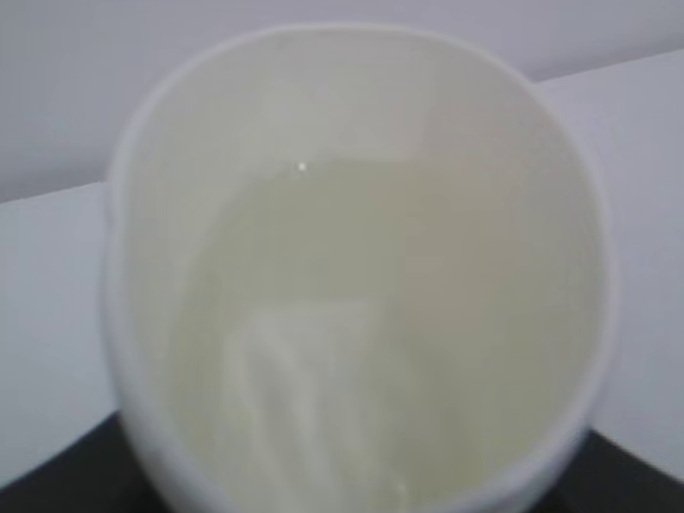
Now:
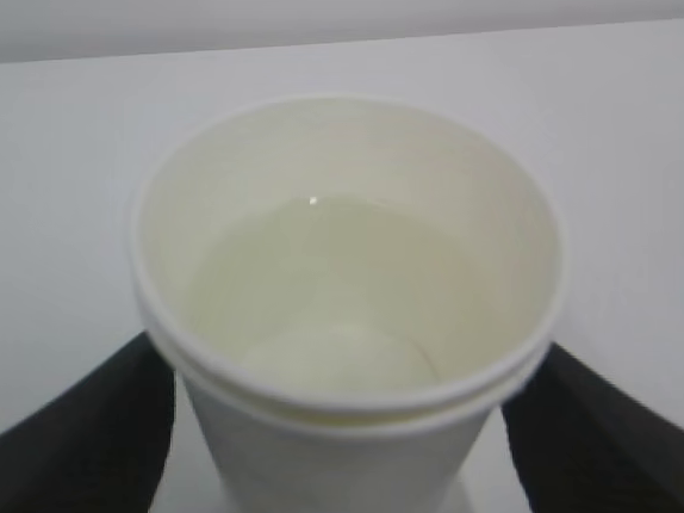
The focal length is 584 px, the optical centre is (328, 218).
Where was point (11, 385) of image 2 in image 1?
out of view
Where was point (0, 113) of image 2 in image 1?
out of view
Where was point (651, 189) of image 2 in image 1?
[503, 292]
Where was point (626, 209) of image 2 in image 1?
[483, 320]
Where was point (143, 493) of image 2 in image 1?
on the gripper
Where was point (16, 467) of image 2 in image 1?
on the gripper
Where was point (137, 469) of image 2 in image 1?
on the gripper
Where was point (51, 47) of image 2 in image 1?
out of view
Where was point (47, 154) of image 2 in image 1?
out of view
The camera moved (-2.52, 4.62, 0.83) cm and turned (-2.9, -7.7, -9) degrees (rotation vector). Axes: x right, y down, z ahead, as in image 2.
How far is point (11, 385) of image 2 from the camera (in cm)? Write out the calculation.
Match in image 1: out of view, so can't triangulate
Depth ≈ 16.4 cm
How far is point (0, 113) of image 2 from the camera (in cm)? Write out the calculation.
Match in image 1: out of view, so can't triangulate
Depth ≈ 27.6 cm
